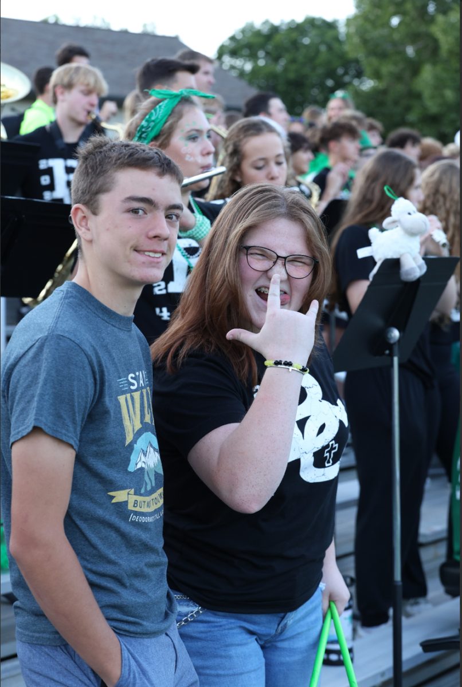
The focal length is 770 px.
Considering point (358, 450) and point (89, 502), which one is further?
point (358, 450)

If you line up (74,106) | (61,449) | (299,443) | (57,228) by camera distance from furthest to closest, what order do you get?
1. (74,106)
2. (57,228)
3. (299,443)
4. (61,449)

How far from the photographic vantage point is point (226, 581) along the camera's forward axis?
1.74 m

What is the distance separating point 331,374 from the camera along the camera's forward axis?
2117 mm

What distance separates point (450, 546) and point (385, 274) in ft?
6.23

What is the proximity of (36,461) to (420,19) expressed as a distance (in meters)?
32.6

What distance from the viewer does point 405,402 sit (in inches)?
142

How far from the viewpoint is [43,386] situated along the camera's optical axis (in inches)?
50.6

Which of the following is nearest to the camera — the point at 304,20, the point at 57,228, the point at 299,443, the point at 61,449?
the point at 61,449

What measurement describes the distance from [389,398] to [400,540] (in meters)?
0.72

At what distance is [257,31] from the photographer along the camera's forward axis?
47.6 meters

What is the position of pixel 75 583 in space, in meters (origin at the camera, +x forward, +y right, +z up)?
(1.31, -0.26, -0.41)

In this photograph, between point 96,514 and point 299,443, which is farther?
point 299,443

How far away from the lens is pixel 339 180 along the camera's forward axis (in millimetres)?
6312

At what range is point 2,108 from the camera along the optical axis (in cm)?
428

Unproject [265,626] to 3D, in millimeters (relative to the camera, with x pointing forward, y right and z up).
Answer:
(1775, 79, -653)

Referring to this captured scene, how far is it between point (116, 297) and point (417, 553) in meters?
2.96

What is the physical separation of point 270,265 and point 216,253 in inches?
5.3

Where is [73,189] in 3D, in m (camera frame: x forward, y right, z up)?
(1.54, -0.32, 0.31)

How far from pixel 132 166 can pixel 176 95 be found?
146 cm

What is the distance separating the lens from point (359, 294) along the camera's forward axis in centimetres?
345

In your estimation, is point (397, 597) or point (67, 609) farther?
point (397, 597)

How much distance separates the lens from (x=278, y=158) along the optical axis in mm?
3328
